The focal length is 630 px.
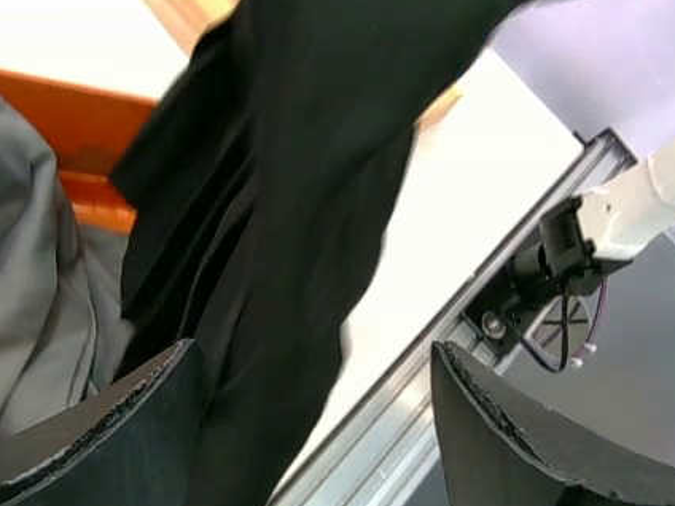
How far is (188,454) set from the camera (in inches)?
5.13

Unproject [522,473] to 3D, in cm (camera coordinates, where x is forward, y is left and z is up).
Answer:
(7.5, -2.3, -2.7)

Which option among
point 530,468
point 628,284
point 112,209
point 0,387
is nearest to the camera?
point 530,468

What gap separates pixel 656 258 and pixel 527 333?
0.276 metres

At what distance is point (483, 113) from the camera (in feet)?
2.704

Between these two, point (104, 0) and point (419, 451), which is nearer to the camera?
point (419, 451)

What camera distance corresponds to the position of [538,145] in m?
0.843

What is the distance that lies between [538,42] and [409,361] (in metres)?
0.536

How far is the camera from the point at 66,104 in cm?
43.5

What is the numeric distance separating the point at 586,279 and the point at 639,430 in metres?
0.236

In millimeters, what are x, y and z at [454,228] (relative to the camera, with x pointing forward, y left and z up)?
(726, -135, 28)

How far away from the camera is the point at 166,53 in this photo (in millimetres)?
667

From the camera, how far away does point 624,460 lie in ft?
0.255

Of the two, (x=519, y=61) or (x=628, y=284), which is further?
(x=519, y=61)

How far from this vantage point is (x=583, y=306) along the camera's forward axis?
0.749 meters

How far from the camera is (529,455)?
0.079 metres

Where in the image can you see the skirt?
[295, 212]

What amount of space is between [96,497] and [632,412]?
2.475 ft
